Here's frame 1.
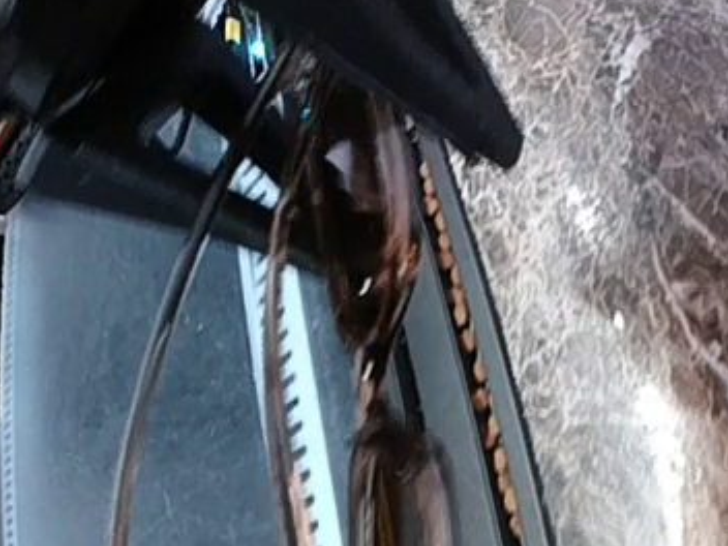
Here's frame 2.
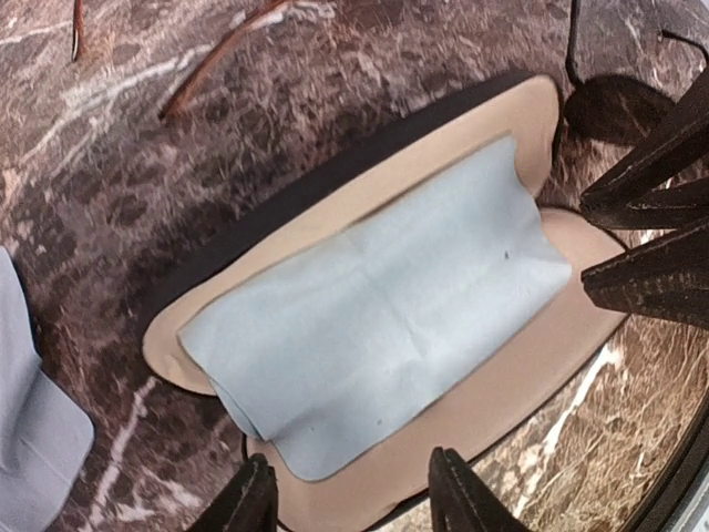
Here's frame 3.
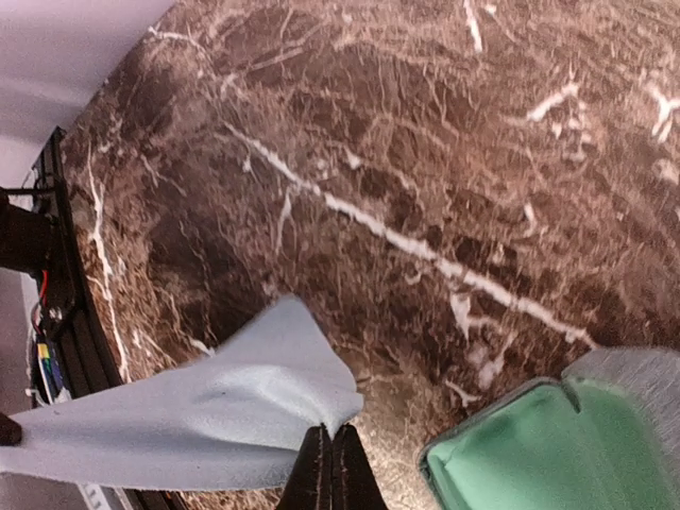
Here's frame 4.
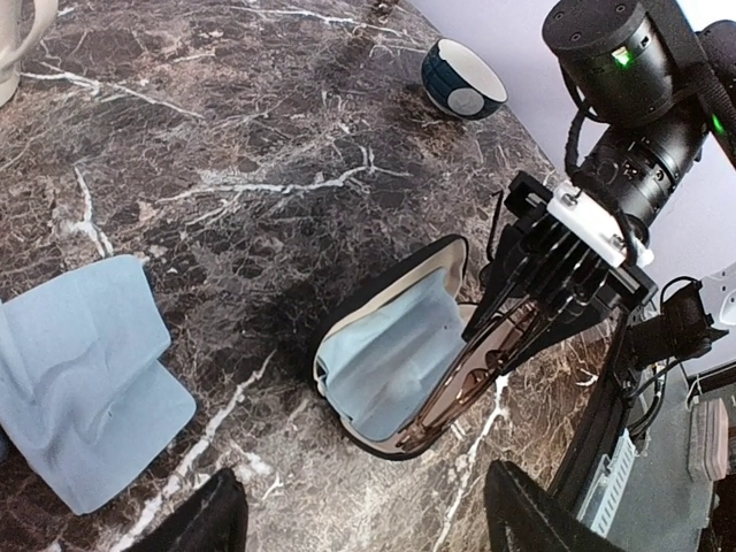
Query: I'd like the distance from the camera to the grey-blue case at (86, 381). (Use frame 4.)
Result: around 15.8 cm
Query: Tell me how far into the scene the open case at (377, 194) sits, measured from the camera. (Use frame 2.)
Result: around 11.4 cm
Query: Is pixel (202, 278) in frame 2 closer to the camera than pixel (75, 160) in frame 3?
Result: yes
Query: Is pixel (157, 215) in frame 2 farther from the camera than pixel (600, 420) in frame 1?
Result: no
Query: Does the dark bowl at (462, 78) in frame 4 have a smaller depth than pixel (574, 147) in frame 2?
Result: no
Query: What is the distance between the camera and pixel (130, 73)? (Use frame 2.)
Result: around 14.5 cm
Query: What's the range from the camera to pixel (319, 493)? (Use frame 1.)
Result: around 27.7 cm
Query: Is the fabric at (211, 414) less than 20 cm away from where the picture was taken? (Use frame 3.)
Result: yes
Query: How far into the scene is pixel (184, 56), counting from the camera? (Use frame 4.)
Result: around 28.8 cm
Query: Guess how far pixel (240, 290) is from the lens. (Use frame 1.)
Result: around 34.6 cm
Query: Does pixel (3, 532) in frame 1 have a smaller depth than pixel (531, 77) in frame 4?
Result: yes
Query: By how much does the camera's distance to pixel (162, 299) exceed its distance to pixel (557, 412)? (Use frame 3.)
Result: around 10.7 cm
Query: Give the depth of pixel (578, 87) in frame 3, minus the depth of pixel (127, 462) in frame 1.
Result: -23.7 cm
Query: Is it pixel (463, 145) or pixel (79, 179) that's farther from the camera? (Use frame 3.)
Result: pixel (79, 179)
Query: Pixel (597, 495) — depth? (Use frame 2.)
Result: around 14.2 cm
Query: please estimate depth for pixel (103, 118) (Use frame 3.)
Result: around 33.1 cm
